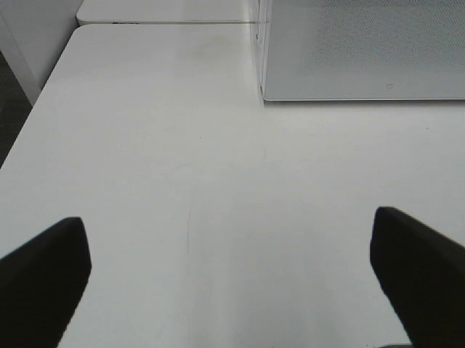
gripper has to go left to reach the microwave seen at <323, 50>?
nope
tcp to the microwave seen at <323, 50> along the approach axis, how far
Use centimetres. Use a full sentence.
The axial distance from the jaws to the microwave seen at <323, 50> is 36.5 centimetres.
